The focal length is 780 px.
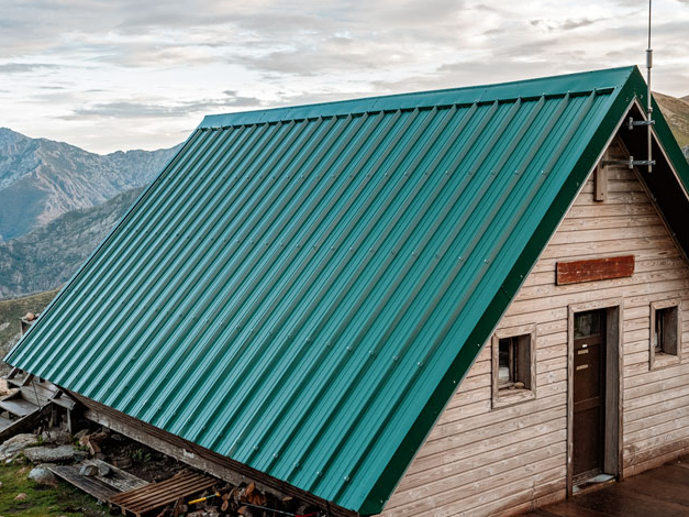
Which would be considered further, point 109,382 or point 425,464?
point 109,382

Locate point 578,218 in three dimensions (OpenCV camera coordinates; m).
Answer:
(3.02, -0.51, 10.26)

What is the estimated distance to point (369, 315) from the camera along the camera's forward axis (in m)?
9.48

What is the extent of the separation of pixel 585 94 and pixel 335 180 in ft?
13.1

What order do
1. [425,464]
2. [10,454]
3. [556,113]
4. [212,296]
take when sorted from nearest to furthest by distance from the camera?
[425,464]
[556,113]
[212,296]
[10,454]

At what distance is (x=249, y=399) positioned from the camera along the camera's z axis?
32.2 ft

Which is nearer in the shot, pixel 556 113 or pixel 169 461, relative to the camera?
pixel 556 113

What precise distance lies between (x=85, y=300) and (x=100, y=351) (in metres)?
2.30

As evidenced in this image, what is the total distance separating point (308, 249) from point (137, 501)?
14.6 feet

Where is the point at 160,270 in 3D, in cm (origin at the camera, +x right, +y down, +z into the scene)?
(-334, 21, 1417)

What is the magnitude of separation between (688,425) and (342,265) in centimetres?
609

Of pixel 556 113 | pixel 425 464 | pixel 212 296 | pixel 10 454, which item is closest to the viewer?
pixel 425 464

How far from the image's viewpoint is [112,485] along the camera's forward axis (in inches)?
488

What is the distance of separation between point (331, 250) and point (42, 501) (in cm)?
633

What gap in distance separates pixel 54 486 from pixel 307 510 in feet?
18.7

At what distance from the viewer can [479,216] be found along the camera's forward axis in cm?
964

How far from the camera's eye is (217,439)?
9643 mm

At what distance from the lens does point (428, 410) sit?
8.03 m

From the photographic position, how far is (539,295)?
9.86 m

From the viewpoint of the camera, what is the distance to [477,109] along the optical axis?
1157 cm

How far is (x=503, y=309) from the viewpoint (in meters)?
8.65

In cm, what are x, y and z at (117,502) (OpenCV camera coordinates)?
(-336, 359, 1131)

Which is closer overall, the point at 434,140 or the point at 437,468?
the point at 437,468
